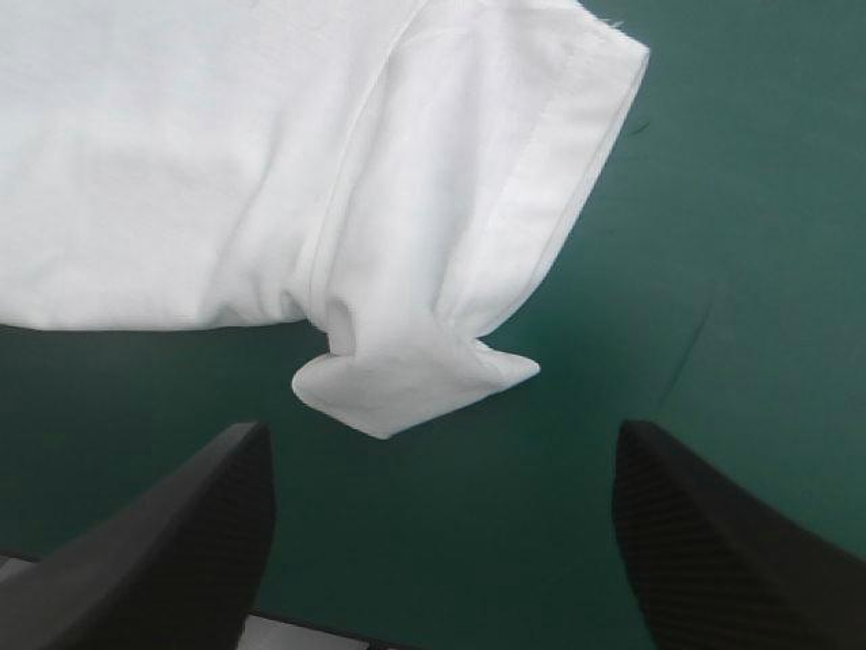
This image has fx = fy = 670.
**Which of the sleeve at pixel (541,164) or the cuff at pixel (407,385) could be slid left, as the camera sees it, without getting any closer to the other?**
the cuff

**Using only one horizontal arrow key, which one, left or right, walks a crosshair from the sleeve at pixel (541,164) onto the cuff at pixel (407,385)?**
left

